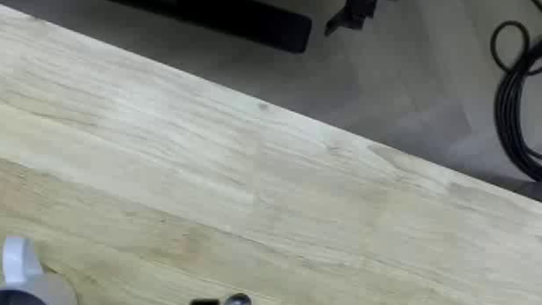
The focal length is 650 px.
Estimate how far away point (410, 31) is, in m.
1.482
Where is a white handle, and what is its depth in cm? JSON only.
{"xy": [21, 260], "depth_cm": 54.2}
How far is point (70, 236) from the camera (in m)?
0.645
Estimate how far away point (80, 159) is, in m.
0.635
